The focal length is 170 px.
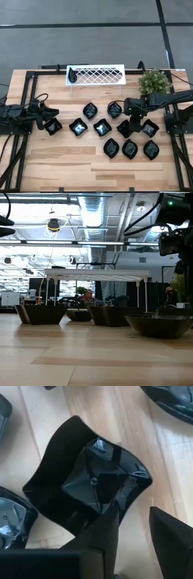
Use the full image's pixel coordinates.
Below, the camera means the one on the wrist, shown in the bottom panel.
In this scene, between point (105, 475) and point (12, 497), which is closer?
point (105, 475)

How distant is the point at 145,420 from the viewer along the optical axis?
0.16 metres

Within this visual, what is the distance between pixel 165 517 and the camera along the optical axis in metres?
0.09

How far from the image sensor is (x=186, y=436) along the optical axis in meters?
0.15

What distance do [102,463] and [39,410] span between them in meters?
0.10

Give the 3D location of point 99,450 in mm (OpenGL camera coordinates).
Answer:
(3, 26, -142)

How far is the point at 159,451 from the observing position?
16.4 cm

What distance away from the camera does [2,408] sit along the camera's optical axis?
0.18m

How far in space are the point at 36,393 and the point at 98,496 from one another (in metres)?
0.13

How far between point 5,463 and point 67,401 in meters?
0.10

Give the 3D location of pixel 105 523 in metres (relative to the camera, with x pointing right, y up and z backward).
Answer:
(0.004, -0.019, -0.080)

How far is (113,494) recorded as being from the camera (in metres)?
0.14

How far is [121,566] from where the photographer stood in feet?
0.61

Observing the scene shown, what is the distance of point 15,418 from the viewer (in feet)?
0.66

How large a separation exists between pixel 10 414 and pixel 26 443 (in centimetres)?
3.2

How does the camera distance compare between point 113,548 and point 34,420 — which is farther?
point 34,420

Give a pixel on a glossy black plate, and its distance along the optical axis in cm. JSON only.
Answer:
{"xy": [91, 479], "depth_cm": 15.0}

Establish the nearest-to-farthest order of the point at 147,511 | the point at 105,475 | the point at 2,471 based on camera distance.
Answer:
the point at 105,475 → the point at 147,511 → the point at 2,471
